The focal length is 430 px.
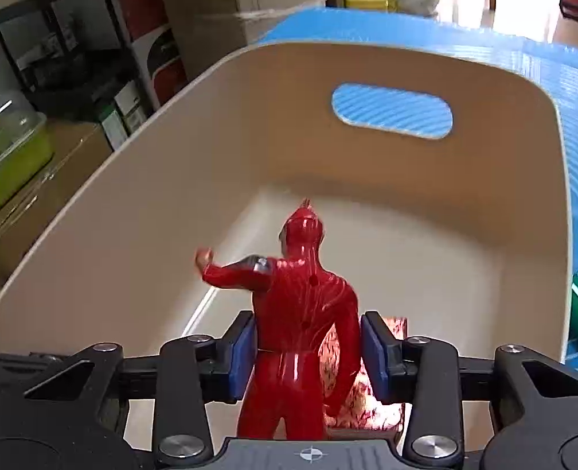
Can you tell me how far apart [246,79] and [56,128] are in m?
0.894

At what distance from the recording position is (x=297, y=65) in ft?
0.862

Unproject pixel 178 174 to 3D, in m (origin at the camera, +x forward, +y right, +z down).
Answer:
(0.243, -0.065, -0.035)

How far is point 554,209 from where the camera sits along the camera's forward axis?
153 mm

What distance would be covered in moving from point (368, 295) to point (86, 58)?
1.080 meters

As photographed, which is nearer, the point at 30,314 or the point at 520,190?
the point at 30,314

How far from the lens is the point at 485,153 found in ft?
0.786

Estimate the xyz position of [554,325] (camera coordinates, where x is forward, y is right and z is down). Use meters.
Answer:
(0.118, 0.086, 0.030)

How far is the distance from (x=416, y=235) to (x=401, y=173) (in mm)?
44

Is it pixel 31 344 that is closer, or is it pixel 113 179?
pixel 31 344

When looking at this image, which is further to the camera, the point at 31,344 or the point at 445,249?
the point at 445,249

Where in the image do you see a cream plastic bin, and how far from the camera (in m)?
[96,222], 0.196 m

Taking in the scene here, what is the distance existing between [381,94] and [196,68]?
0.805 m

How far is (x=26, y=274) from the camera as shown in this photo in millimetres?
162

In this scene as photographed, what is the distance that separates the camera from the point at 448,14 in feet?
5.051

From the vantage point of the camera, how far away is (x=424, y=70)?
9.12 inches

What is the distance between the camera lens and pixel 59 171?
84.7 centimetres

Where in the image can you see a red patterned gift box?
(365, 400)

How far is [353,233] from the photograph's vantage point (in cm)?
29.5
